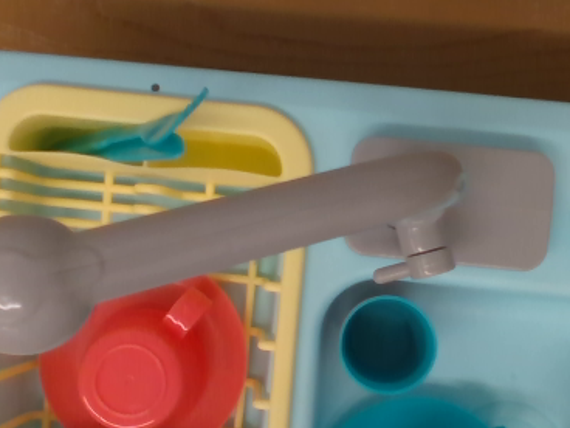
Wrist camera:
The z-distance from the camera to the spot at pixel column 143, row 273 is 9 inches.
Between the spot at pixel column 121, row 250 and the spot at pixel column 164, row 41, the greater distance from the camera belongs to the spot at pixel column 164, row 41.
A straight line from the spot at pixel column 104, row 408 to the spot at pixel column 357, row 92 would be 7 inches long.
The spot at pixel column 315, row 320 lies at roughly 16 inches from the camera.
The distance between the lens and the spot at pixel column 104, row 408 is 16 inches.
The spot at pixel column 357, row 92 sits 16 inches from the camera.
The estimated distance from the spot at pixel column 309, row 358 to the spot at pixel column 164, row 41 is 8 inches.
